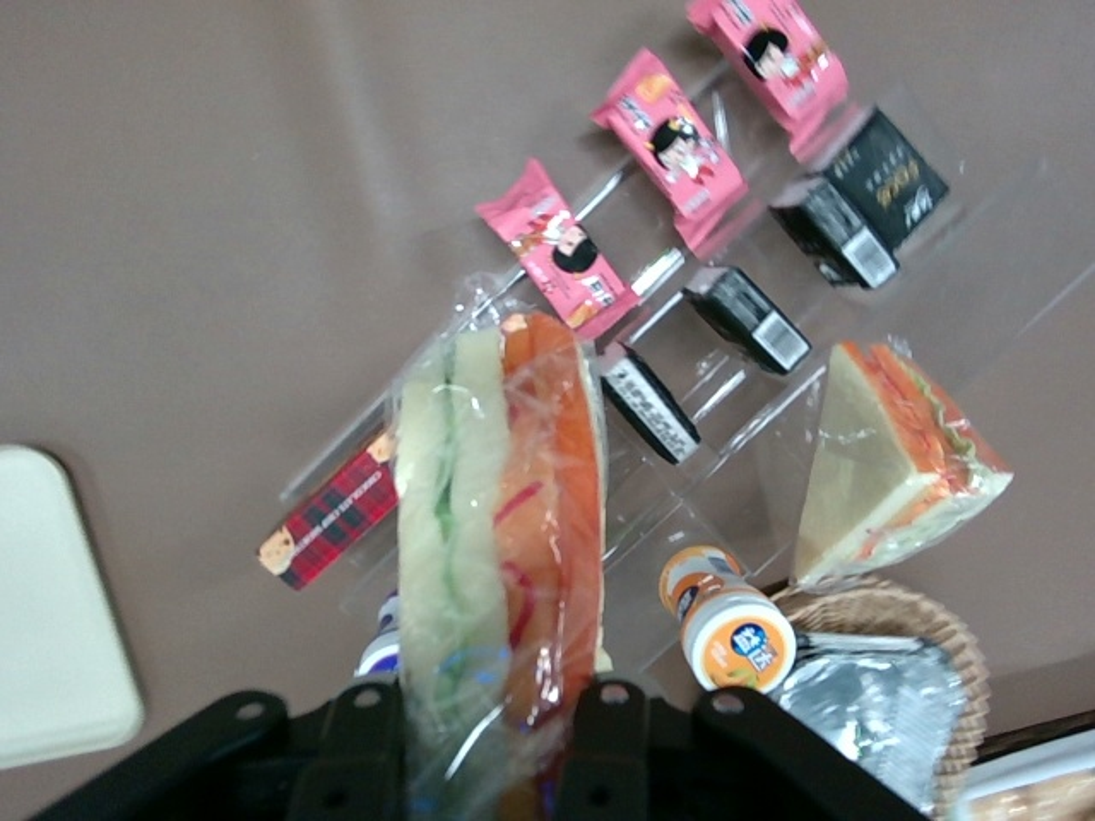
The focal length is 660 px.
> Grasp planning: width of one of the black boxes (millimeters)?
34mm
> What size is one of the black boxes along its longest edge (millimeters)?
83mm
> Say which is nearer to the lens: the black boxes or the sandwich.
the sandwich
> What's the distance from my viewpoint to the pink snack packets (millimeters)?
438mm
